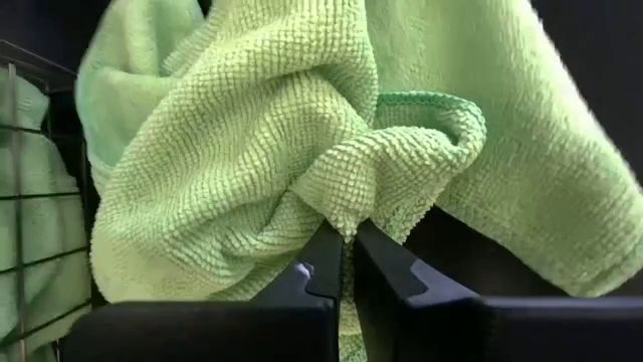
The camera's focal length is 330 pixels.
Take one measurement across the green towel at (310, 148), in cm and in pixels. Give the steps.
Physical size ~ 17.6 cm
Opposite edges: (89, 151), (612, 146)
Apparent size = sqrt((612 - 89)**2 + (151 - 146)**2) = 523 px
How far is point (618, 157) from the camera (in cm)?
9.1
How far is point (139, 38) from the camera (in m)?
0.128
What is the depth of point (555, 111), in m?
0.092
